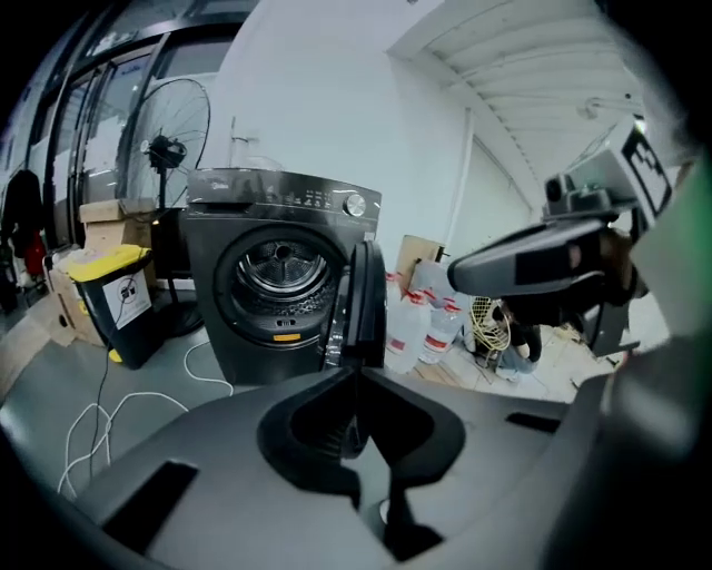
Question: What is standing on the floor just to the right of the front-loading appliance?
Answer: Large clear plastic bottles with red caps

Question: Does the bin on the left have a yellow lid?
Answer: Yes, it does.

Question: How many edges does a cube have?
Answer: Twelve edges

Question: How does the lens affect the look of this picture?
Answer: It gives a wide fisheye view with curved lines and dark, blacked-out corners.

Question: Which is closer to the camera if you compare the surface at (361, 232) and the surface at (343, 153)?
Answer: surface at (361, 232)

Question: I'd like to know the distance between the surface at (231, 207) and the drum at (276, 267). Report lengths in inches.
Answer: 24.1

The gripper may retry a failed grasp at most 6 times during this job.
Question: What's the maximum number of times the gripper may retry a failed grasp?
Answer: 6 times

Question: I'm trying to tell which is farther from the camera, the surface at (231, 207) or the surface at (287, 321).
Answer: surface at (287, 321)

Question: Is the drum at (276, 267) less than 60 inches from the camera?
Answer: yep

